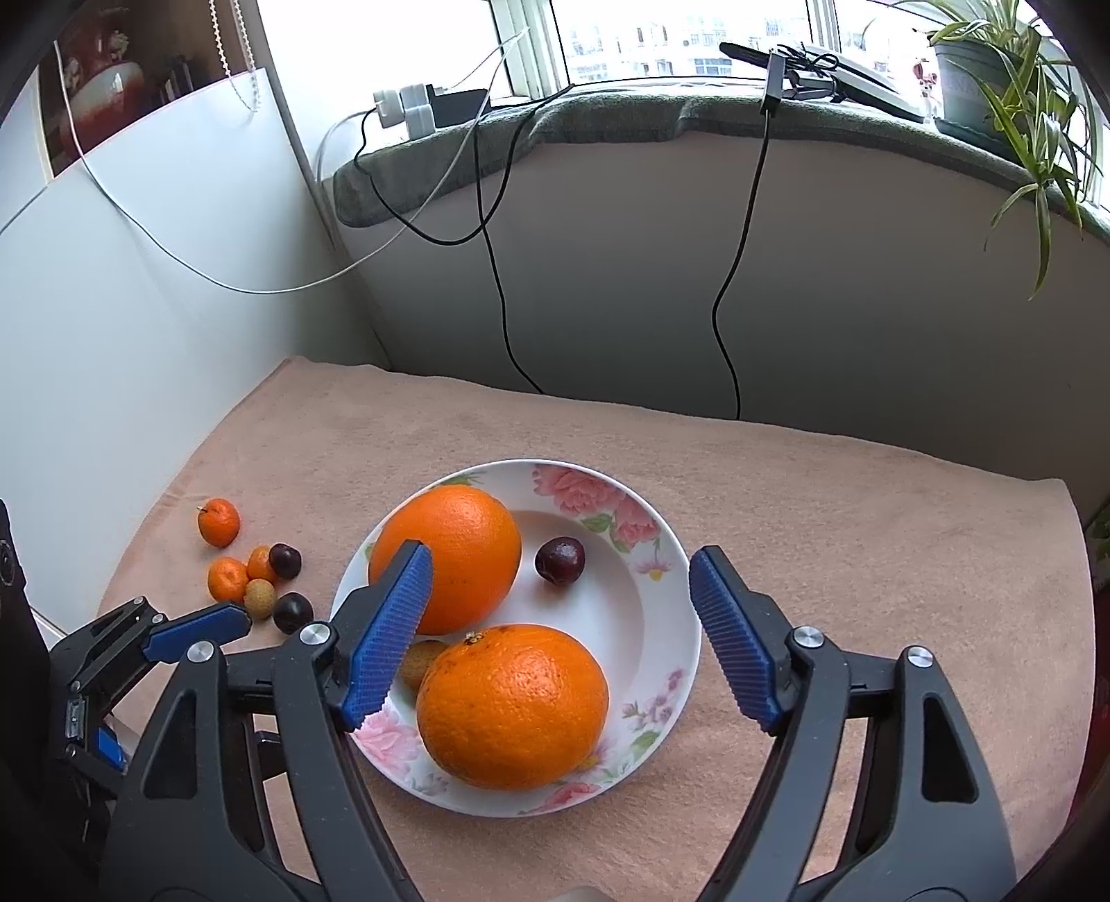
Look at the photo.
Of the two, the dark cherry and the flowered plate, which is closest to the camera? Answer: The flowered plate
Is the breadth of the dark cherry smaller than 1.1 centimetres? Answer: No
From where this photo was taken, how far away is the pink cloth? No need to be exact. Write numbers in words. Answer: Nineteen centimetres
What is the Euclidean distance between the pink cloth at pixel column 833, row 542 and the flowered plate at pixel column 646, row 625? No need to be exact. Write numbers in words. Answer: Eleven centimetres
